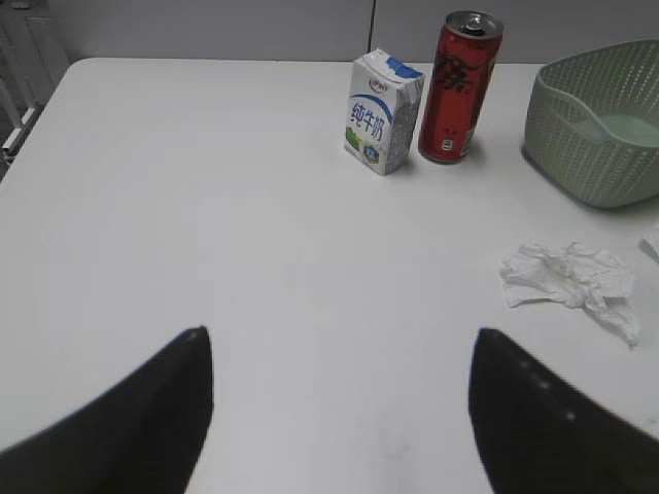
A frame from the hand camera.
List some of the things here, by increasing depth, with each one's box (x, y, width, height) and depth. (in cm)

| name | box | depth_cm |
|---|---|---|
| white crumpled tissue | [499, 243, 140, 104] | 42.4 |
| red soda can | [418, 11, 86, 152] | 43.2 |
| green plastic basket | [525, 40, 134, 168] | 44.7 |
| white milk carton | [345, 49, 79, 126] | 45.2 |
| white crumpled tissue | [643, 223, 16, 33] | 47.6 |

